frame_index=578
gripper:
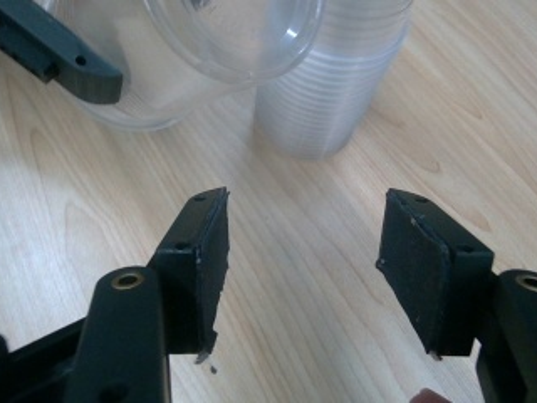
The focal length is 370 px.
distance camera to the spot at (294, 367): 19.7cm.
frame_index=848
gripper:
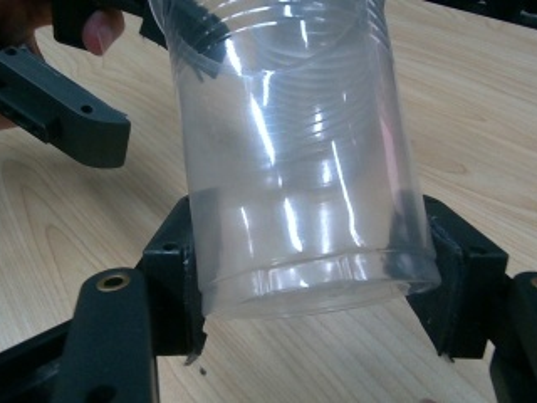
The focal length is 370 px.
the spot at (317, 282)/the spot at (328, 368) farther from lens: The spot at (328, 368).
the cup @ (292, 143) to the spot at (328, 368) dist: 13.0cm.
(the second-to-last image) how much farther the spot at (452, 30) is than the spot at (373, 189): 6.9cm.
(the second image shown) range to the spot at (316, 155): 6.7cm.
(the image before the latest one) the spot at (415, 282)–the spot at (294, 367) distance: 13.3cm.
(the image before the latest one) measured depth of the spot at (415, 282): 8.6cm.
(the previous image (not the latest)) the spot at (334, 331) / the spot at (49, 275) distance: 16.2cm.
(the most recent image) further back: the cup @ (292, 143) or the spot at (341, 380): The spot at (341, 380).
